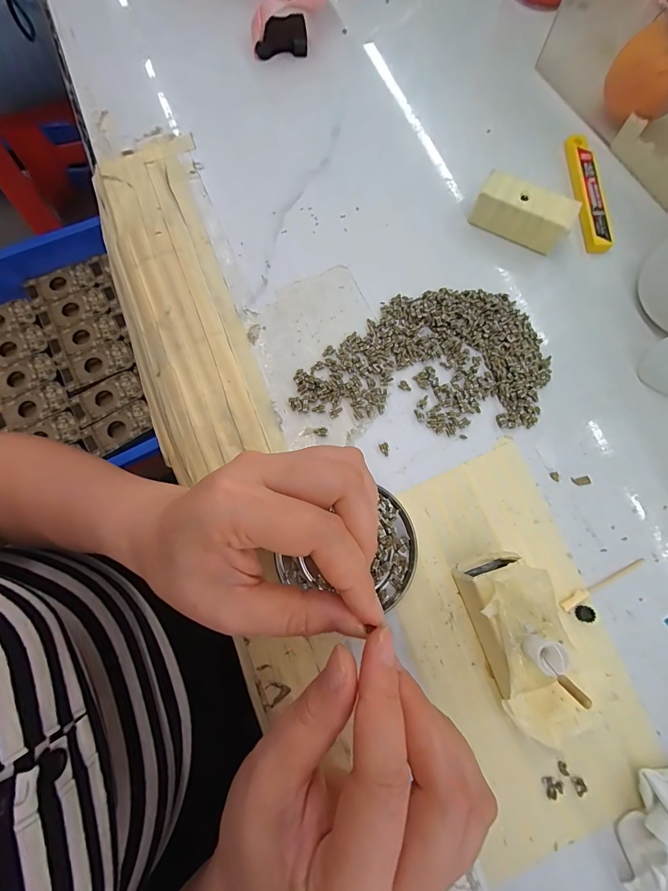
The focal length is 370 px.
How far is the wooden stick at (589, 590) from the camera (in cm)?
21.6
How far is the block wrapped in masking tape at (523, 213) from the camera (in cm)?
26.4
